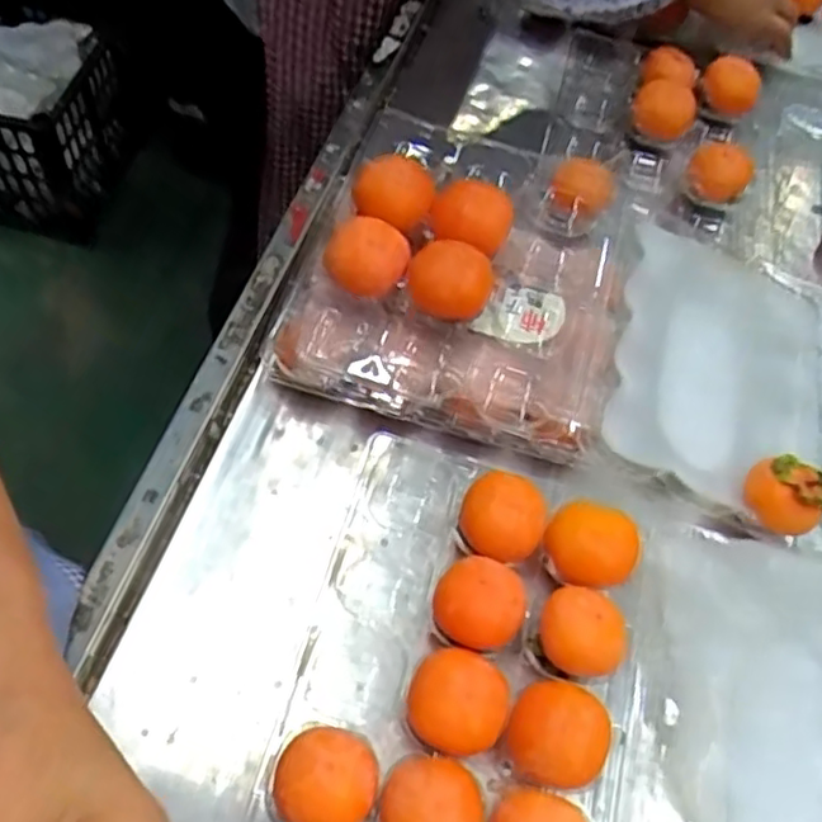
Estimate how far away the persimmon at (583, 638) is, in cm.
43.9
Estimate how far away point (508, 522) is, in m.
0.45
